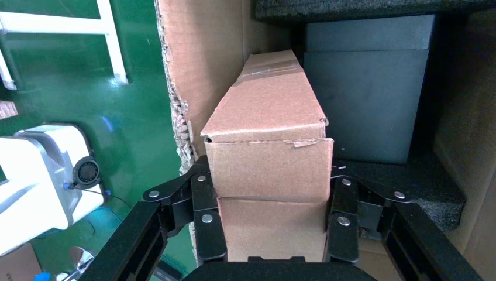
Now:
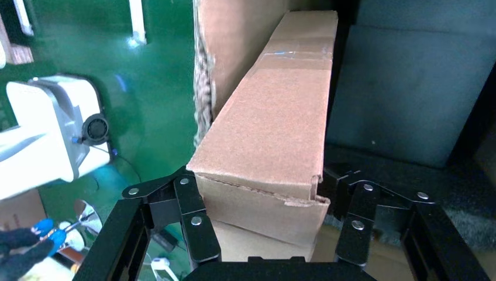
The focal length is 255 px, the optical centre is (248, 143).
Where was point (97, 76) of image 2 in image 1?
[83, 121]
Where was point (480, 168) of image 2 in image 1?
[437, 158]
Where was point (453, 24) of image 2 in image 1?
[384, 43]
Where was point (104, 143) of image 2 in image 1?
[97, 185]
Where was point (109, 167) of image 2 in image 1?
[103, 208]
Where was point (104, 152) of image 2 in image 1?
[98, 194]
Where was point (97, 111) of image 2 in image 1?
[87, 154]
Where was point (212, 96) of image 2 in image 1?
[189, 133]
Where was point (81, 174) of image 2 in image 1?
[75, 219]
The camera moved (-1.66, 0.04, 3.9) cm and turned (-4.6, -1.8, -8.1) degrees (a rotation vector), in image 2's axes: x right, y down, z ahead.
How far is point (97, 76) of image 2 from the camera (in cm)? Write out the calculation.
In image 1: (83, 121)
Lens distortion: small
With the camera's turn undone = (83, 121) rotated by (4.6, 1.8, 8.1) degrees = (98, 78)
Shift in y = 78 - 76 = 2 px, too small to triangulate
Depth ≈ 163.0 cm
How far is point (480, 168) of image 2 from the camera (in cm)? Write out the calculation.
In image 1: (437, 158)
Lens distortion: small
With the camera's turn undone = (437, 158) rotated by (4.6, 1.8, 8.1) degrees = (446, 165)
Shift in x = 446 - 480 = -34 px
Pixels from centre = 446 - 248 = 198 px
Depth = (focal length * move right - pixels from centre * move ahead) / shift = (255 * (-1.66) - 198 * 3.9) / (-34) = (-423.3 - 772.2) / (-34) = -1195.5 / (-34) = 35.2 cm
